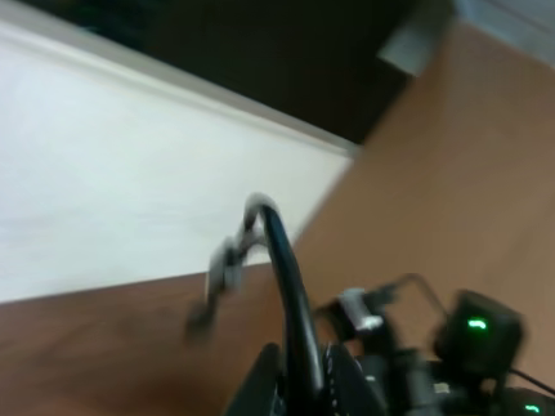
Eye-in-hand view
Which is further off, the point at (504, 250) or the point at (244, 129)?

point at (504, 250)

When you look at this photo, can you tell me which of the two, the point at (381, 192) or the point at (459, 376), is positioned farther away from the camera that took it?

point at (381, 192)

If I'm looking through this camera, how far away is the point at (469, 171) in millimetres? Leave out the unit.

901

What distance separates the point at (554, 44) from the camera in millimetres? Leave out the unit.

2314

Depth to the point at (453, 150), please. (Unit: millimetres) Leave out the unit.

918

